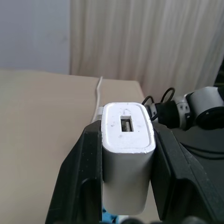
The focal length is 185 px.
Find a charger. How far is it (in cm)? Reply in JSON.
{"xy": [127, 153], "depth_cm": 6.9}
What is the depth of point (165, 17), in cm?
140.3
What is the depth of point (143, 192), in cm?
8.3
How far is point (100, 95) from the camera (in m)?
0.62
